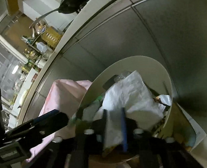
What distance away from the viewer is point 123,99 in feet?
0.470

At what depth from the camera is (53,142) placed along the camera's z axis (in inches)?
2.79

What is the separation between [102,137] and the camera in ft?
0.285

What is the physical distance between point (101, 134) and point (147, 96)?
0.093 meters

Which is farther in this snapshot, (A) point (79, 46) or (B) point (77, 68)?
(B) point (77, 68)

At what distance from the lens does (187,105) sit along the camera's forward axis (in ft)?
1.434

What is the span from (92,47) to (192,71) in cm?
44.6

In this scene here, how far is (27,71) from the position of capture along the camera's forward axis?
3.567 ft

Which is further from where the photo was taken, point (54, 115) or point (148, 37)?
point (148, 37)

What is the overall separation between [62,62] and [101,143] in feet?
2.866

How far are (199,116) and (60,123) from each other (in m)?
0.690

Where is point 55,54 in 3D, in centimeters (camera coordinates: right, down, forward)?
(-41.2, -25.2, 79.0)

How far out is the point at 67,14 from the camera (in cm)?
91.7

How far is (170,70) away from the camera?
0.318 metres

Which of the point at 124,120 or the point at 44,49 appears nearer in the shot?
the point at 124,120

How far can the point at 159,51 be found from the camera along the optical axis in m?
0.284

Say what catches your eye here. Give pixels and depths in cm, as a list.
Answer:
- crumpled white tissue (129, 95): 14.6 cm

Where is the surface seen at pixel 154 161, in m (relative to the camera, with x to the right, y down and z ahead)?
(0.032, 0.052, 0.047)
